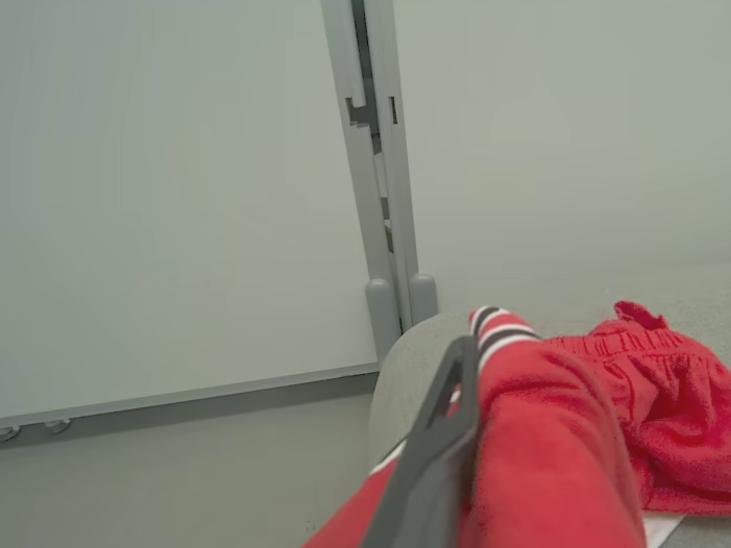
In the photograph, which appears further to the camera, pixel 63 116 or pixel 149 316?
pixel 149 316

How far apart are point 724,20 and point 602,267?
0.39 m

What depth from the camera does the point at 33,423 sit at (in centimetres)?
100.0

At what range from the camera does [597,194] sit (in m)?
0.76

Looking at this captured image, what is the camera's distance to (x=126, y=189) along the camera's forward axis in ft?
2.50

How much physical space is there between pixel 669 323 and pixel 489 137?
0.42 m

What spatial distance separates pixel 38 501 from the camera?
846 mm

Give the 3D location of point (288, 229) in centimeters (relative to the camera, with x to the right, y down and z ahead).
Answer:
(-10.8, -6.2, 78.8)

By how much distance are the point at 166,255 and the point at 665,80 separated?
760 millimetres

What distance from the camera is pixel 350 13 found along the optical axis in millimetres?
673

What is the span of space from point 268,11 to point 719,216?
2.424 feet

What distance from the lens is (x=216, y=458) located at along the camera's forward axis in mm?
857

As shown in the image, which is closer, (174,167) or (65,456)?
(174,167)

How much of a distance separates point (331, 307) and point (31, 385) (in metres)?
0.48

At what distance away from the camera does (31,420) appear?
0.92m

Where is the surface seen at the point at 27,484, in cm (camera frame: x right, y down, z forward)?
(-52.8, 33.6, 88.4)

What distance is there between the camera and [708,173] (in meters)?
0.74

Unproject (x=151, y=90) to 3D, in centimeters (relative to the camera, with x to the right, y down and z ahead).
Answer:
(-25.9, -22.6, 70.8)

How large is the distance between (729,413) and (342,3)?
0.63 meters

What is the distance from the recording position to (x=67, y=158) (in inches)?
29.25

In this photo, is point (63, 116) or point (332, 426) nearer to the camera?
point (63, 116)

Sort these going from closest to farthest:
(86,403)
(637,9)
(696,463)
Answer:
(696,463) → (637,9) → (86,403)

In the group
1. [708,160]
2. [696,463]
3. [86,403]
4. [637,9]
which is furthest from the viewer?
[86,403]
